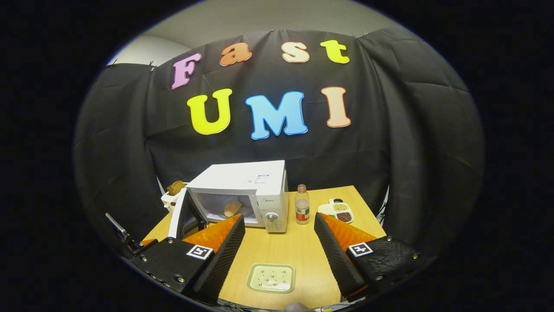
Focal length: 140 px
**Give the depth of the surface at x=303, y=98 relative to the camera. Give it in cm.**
75.9 centimetres.

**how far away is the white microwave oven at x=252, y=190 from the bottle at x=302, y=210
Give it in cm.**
21.8 centimetres.

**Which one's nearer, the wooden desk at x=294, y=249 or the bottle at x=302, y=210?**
The wooden desk.

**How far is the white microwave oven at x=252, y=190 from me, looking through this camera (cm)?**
45.4 centimetres.

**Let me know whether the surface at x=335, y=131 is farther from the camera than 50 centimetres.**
Yes.

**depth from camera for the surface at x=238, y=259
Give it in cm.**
36.3 centimetres.

